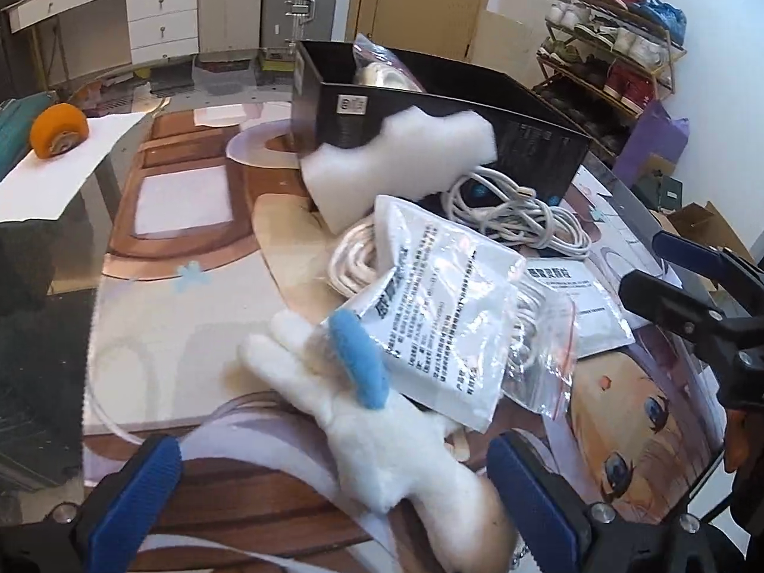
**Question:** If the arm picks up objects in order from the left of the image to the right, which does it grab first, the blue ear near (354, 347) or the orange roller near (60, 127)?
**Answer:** the orange roller

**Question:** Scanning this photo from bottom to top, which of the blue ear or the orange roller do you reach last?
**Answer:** the orange roller

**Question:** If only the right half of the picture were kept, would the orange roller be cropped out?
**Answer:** yes

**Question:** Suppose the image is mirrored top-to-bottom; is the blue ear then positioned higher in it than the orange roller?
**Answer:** yes

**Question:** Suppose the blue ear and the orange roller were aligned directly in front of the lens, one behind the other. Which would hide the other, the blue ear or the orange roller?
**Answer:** the blue ear

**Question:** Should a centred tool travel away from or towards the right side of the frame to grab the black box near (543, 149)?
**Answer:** towards

